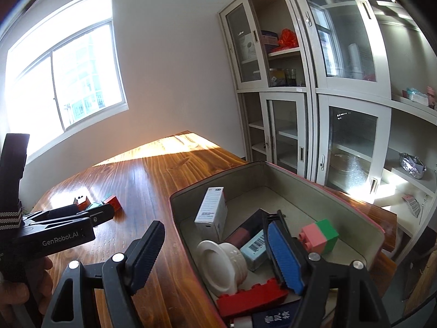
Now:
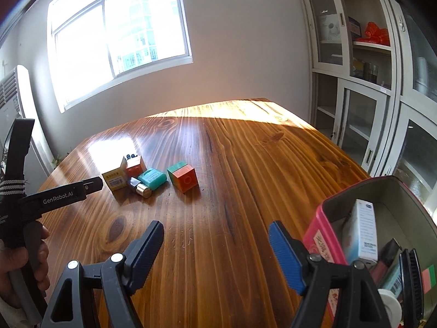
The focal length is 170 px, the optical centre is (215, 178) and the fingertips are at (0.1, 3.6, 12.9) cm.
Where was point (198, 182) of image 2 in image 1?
[122, 207]
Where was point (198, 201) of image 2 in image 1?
[120, 219]
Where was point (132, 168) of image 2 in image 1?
[81, 205]
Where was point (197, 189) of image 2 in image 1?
[120, 211]
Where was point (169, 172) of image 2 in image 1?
[102, 201]
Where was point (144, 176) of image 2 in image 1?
[88, 208]
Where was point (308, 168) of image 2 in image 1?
[198, 180]
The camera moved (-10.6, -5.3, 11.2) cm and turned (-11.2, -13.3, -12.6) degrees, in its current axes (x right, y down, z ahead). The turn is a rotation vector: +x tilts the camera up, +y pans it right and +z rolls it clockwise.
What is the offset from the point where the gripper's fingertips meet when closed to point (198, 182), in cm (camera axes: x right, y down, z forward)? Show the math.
Match in image 1: (122, 207)
Lens distortion: too large to triangulate
Depth: about 27.9 cm
Right of the camera = (x - centre x) * depth / focal length = (198 - 215) * 27.9 / 170 = -2.8 cm
Down from the camera = (y - centre y) * depth / focal length = (182 - 178) * 27.9 / 170 = 0.7 cm
From the fingertips = (right, down, depth) - fingertips = (-2.8, 0.7, 27.9) - (0.1, 3.6, 12.9) = (-2.9, -2.9, 15.0) cm
Would the fingertips close on that exact spot? no
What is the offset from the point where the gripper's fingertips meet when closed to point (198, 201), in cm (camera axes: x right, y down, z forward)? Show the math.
Match in image 1: (120, 219)
Lens distortion: too large to triangulate
Depth: about 24.4 cm
Right of the camera = (x - centre x) * depth / focal length = (198 - 215) * 24.4 / 170 = -2.4 cm
Down from the camera = (y - centre y) * depth / focal length = (201 - 178) * 24.4 / 170 = 3.3 cm
From the fingertips = (right, down, depth) - fingertips = (-2.4, 3.3, 24.4) - (0.1, 3.6, 12.9) = (-2.5, -0.3, 11.5) cm
Would the fingertips close on that exact spot? no
